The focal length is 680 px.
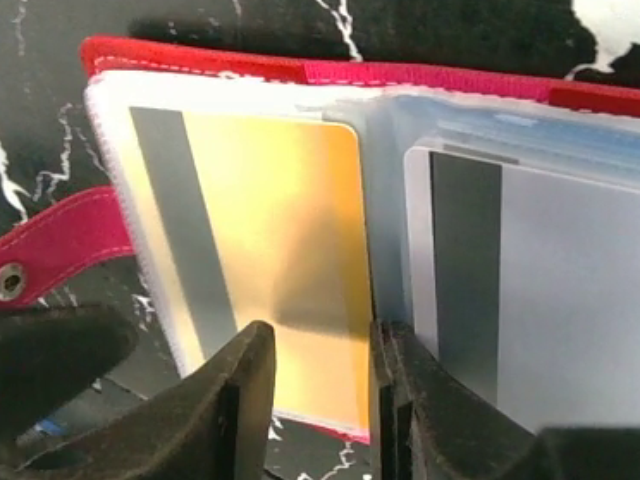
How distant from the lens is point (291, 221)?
0.139 meters

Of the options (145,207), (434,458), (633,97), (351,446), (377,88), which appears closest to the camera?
(434,458)

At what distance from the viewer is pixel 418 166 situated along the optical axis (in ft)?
0.374

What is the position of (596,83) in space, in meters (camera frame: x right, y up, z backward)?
(0.042, 0.024, -0.101)

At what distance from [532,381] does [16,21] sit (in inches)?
5.77

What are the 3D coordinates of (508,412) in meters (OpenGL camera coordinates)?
(0.038, -0.035, -0.134)

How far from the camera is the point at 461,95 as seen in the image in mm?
111

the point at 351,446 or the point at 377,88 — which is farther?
the point at 351,446

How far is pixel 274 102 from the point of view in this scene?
126 millimetres

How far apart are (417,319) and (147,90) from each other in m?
0.071

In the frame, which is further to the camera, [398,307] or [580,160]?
[398,307]

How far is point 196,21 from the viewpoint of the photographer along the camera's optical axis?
13.8 centimetres

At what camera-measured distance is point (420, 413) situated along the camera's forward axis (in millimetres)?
88

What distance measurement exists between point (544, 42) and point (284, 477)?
0.171 meters

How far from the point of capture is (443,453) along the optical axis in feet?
0.234

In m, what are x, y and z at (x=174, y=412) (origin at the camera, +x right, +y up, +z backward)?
(-0.019, -0.023, -0.091)

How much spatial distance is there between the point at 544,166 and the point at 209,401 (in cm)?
6.1

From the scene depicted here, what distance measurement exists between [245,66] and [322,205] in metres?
0.031

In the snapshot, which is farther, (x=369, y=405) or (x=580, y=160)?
(x=369, y=405)

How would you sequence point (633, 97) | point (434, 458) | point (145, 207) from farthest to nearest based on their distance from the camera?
point (145, 207)
point (633, 97)
point (434, 458)

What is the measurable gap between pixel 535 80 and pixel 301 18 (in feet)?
0.146

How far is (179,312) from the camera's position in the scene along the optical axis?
0.582 ft

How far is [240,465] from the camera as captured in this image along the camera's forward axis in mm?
95
